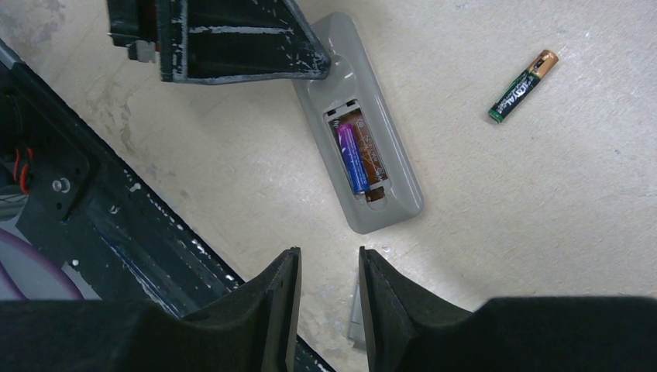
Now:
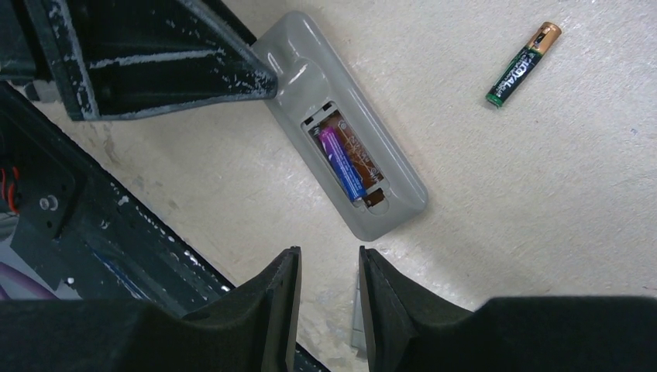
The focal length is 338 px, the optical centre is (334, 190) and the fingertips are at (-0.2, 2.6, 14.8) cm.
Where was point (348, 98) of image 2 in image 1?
[370, 98]
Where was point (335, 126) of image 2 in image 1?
[354, 123]
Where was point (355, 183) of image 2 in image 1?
[361, 178]
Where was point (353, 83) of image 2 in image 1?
[377, 85]
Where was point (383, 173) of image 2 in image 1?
[388, 174]
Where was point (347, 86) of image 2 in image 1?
[372, 87]
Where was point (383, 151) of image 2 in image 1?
[392, 153]
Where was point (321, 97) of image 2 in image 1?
[347, 93]
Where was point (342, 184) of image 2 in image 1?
[348, 176]
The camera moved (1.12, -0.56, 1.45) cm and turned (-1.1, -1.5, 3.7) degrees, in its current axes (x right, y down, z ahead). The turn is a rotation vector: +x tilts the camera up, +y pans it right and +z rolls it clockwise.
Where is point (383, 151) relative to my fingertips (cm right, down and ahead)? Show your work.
Match in image 1: (392, 153)
Lens distortion: small
With the camera's turn undone = (392, 153) rotated by (1.1, 1.5, -3.7) degrees = (399, 142)
Parallax in x = 399 - 383 = 16 px
Pixels from centre = 399 - 334 = 65 px
Depth = (focal length · move right - pixels from centre · move ahead) / parallax = (338 · 1.12 - 65 · 1.45) / 16 = (378.56 - 94.25) / 16 = 284.31 / 16 = 17.8 cm
Right of the camera = (x - centre x) · depth / focal length = (383 - 334) · 17.8 / 338 = 2.6 cm
Down from the camera = (y - centre y) · depth / focal length = (151 - 190) · 17.8 / 338 = -2.1 cm
Offset = (right, down, depth) - fingertips = (2.6, -2.1, 17.8) - (-0.2, 2.6, 14.8) = (2.8, -4.7, 3.0) cm
Between the fingers? no
